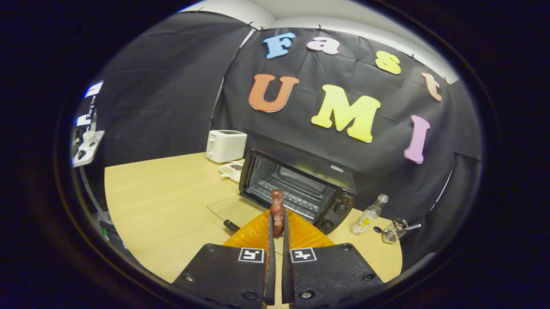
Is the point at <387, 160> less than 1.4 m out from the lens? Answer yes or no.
yes
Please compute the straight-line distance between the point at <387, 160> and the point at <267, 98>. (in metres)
around 0.807 m
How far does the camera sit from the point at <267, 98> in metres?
around 0.773 m
